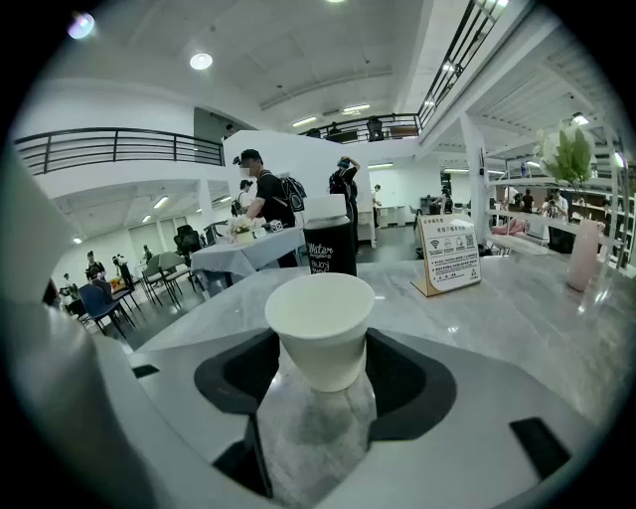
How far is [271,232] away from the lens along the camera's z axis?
1.27m

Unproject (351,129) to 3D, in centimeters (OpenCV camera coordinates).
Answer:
(92.6, -399.2, 386.8)

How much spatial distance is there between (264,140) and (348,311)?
4317mm

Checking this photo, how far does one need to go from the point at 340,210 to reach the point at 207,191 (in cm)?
449.5

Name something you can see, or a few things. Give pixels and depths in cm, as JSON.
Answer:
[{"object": "white lid", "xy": [324, 207], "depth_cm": 22.0}, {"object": "small sign card", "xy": [450, 255], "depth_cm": 18.8}, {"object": "white paper cup", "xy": [321, 327], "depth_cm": 7.2}]

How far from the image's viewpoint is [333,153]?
2884mm

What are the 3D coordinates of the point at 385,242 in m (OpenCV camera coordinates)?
(1.425, -0.322, 3.234)

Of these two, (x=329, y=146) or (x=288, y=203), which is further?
(x=329, y=146)

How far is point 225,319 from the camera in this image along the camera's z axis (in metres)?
0.21

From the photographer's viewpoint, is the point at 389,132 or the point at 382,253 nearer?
the point at 382,253

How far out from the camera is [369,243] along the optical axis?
3166 mm

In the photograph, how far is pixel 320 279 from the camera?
10.3 centimetres

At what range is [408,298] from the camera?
201 mm

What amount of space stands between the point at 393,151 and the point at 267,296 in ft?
16.67

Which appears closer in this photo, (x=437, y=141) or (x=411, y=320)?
(x=411, y=320)

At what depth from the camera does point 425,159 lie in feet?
12.47

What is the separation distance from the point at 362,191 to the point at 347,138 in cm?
248.9

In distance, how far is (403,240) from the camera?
318.5 cm
